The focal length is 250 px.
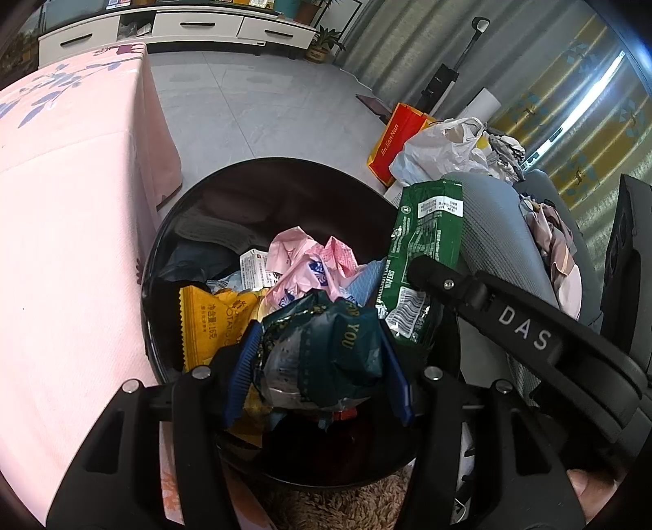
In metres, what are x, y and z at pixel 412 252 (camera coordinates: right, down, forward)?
(0.062, -0.006, 0.157)

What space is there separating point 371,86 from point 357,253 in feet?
7.507

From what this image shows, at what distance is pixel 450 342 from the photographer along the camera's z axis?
0.565 ft

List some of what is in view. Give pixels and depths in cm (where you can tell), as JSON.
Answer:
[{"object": "long green wafer packet", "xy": [424, 248], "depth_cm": 15.2}, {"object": "red bag", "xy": [397, 138], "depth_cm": 87.8}, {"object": "round black trash bin", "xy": [162, 261], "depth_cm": 10.8}, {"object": "yellow wrapper", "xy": [208, 326], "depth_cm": 12.6}, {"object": "crumpled dark teal wrapper", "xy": [330, 350], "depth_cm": 9.4}, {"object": "pink tablecloth", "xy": [69, 212]}]

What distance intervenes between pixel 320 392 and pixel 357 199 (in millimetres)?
161

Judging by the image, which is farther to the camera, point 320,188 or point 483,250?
point 483,250

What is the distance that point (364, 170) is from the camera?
3.365ft

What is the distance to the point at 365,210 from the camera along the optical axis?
8.41 inches

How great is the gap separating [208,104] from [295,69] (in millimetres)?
993

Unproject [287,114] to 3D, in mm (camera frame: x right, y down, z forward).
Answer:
(-142, -683, 1010)

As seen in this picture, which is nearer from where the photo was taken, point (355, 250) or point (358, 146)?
point (355, 250)

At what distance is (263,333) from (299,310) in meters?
0.019

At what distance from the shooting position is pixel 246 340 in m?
0.094

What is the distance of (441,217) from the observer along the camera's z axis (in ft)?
0.504

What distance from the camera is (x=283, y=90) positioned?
44.93 inches

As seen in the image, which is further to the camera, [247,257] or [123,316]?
[247,257]

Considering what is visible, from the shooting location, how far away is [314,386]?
0.093 metres

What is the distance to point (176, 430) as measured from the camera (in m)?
0.046
